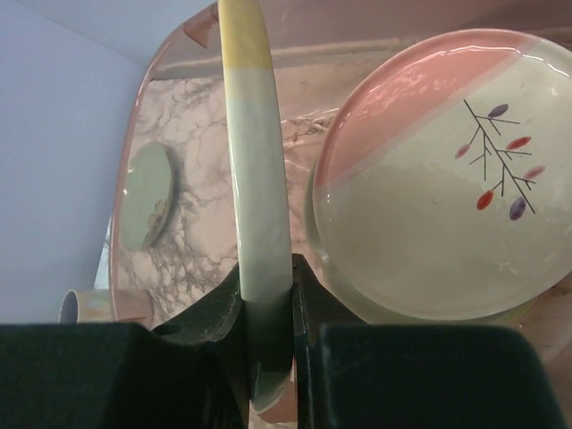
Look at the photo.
camera to the spot at x=385, y=258 distance pls
Answer: 26.2 centimetres
Say how far the spot at x=484, y=106 is from the spot at x=522, y=151.
Answer: 4.0 centimetres
In terms of distance to the camera, which is greater: the spot at x=33, y=121 or the spot at x=555, y=101?
Answer: the spot at x=33, y=121
I want to know how far the spot at x=33, y=121 is from the spot at x=441, y=85.
Answer: 74.2 centimetres
Can you tell how much farther the camera is from the spot at x=441, y=85 than from the spot at x=522, y=151?
Answer: 3.9 centimetres
Camera-to-spot at x=439, y=317 range?
Answer: 23.1 centimetres
What's the camera depth reading for the spot at x=484, y=106?
Answer: 23.2 centimetres
